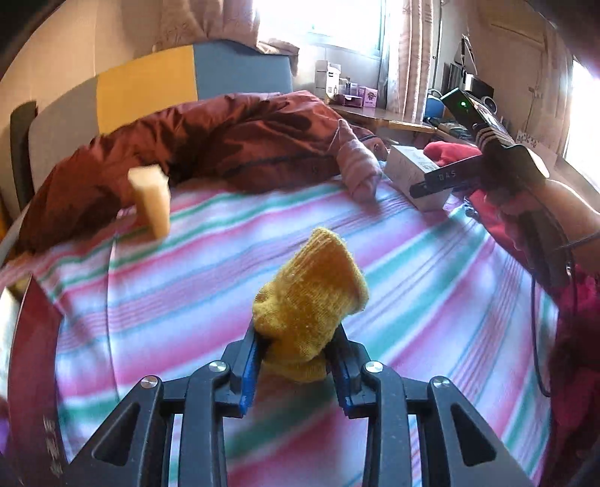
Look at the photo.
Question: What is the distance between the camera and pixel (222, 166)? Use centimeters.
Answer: around 26.9 cm

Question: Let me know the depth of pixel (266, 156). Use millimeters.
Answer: around 270 mm

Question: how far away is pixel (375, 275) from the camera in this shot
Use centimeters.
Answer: around 17.8 cm

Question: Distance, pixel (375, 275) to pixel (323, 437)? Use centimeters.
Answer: around 12.8 cm

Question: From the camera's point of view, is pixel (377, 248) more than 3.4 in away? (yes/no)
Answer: yes

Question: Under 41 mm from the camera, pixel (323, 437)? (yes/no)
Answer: no

